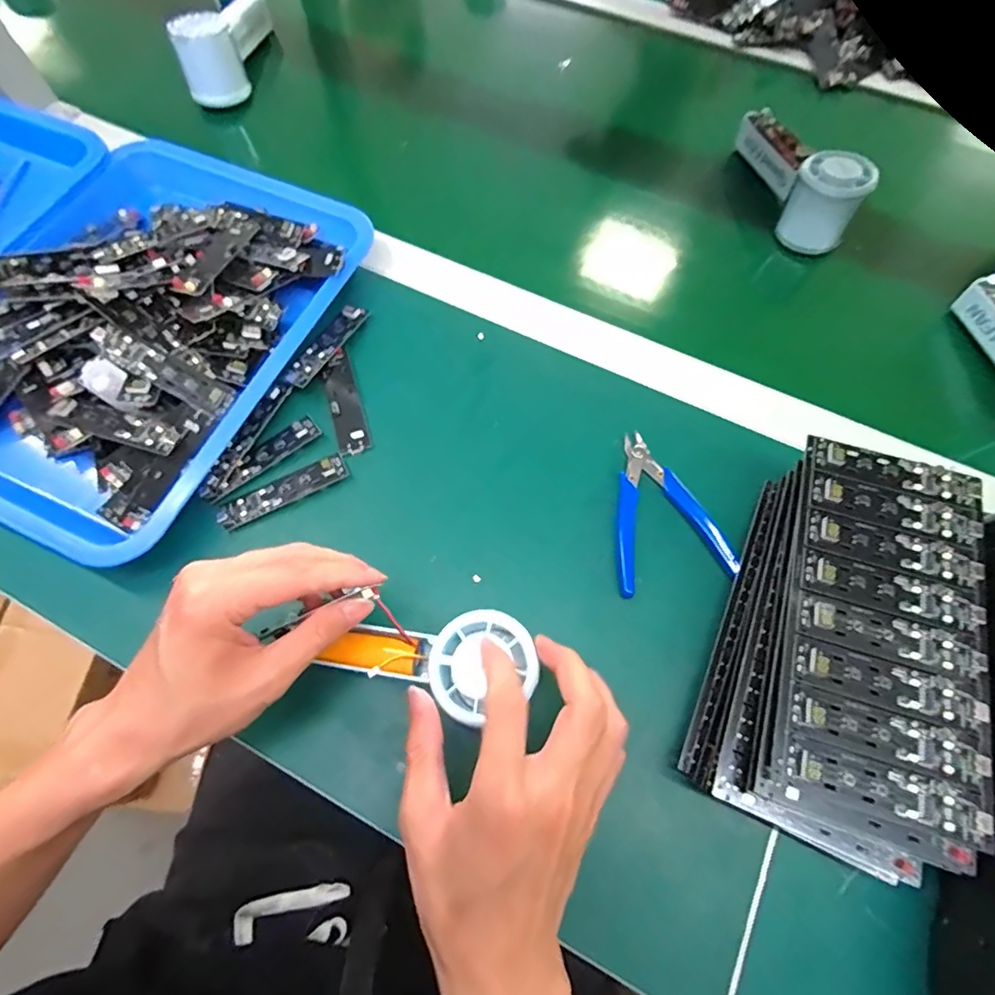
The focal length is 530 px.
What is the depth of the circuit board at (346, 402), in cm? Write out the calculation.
Endpoints: (333, 357), (357, 455)
True size ≈ 7.6 cm
Size in the image = √((357 - 333)² + (455 - 357)²) = 101 px
Distance from the camera = focal length · true size / size in the image = 530 · 7.6 / 101 = 39.9 cm
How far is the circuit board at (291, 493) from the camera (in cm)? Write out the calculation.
Endpoints: (217, 522), (346, 463)
True size ≈ 10.0 cm
Size in the image = √((346 - 217)² + (522 - 463)²) = 142 px
Distance from the camera = focal length · true size / size in the image = 530 · 10.0 / 142 = 37.3 cm
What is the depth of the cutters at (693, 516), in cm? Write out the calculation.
Endpoints: (632, 432), (632, 596)
True size ≈ 11.3 cm
Size in the image = 596 - 432 = 164 px
Distance from the camera = focal length · true size / size in the image = 530 · 11.3 / 164 = 36.5 cm
